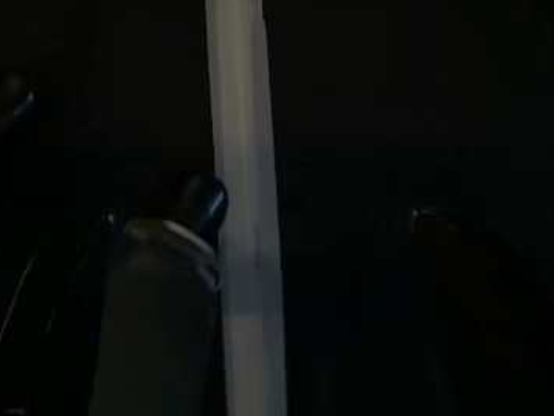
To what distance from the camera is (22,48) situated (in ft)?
1.946

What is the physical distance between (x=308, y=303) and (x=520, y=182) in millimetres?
243

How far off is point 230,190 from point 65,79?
0.199m

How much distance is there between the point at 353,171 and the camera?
633 mm

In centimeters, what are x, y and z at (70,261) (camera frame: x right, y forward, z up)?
(-2.9, 8.7, -0.8)

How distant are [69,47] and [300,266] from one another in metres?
0.319

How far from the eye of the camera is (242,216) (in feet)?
2.069

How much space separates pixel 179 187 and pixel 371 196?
0.191 meters

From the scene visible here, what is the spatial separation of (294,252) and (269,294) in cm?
4.9

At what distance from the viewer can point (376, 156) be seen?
0.632 m

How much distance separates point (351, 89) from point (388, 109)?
0.042m

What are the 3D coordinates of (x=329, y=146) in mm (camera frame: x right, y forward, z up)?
(52, 628, 62)

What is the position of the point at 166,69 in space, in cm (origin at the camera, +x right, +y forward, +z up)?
(-11.0, 60.8, 13.8)

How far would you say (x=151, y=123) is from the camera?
0.614 m

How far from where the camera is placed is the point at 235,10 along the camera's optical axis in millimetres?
604

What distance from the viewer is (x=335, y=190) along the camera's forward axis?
63.4 cm

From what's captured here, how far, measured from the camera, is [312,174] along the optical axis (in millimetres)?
631

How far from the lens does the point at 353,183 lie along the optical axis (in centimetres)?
63.5
